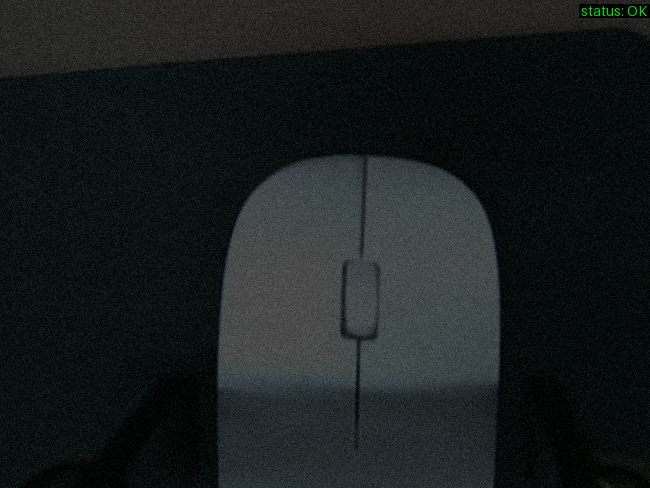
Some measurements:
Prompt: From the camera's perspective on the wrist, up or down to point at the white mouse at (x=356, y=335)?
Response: up

